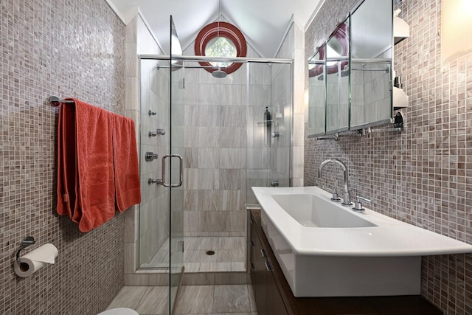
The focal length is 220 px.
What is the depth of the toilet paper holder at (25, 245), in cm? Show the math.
Edge pixels: (15, 256), (34, 238)
Physical span ~ 12.5 cm
Span in the image = sqrt((34 - 15)**2 + (256 - 238)**2) = 26 px
Distance = focal length * physical span / span in the image = 220 * 12.5 / 26 = 105.8 cm
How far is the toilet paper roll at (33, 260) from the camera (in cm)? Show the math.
Edge pixels: (14, 272), (57, 249)
Physical span ~ 22.2 cm
Span in the image = sqrt((57 - 14)**2 + (272 - 249)**2) = 49 px
Distance = focal length * physical span / span in the image = 220 * 22.2 / 49 = 99.7 cm
